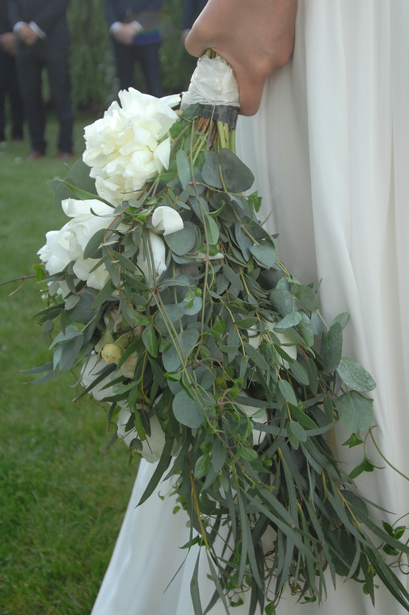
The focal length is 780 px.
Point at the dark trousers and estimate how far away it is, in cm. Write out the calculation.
Pixel: (56, 88)
Edges: (40, 41), (59, 150)
Size in the image = √((59 − 40)² + (150 − 41)²) = 111 px
True size ≈ 69.6 cm
Distance = focal length × true size ÷ size in the image = 780 × 69.6 ÷ 111 = 489.1 cm
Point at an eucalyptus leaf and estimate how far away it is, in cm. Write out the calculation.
Pixel: (332, 347)
Edges: (329, 372), (334, 322)
Size in the image = √((334 − 329)² + (372 − 322)²) = 50 px
True size ≈ 5.7 cm
Distance = focal length × true size ÷ size in the image = 780 × 5.7 ÷ 50 = 88.9 cm
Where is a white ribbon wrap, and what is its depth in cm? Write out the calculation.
Pixel: (212, 84)
Edges: (182, 95), (235, 76)
Size in the image = √((235 − 182)² + (95 − 76)²) = 56 px
True size ≈ 6.7 cm
Distance = focal length × true size ÷ size in the image = 780 × 6.7 ÷ 56 = 93.3 cm
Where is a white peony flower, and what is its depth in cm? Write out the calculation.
Pixel: (129, 143)
Edges: (101, 195), (154, 96)
Size in the image = √((154 − 101)² + (195 − 96)²) = 112 px
True size ≈ 12.6 cm
Distance = focal length × true size ÷ size in the image = 780 × 12.6 ÷ 112 = 87.8 cm
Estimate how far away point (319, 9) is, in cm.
88.6
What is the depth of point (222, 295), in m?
0.879
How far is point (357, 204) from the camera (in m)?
0.897
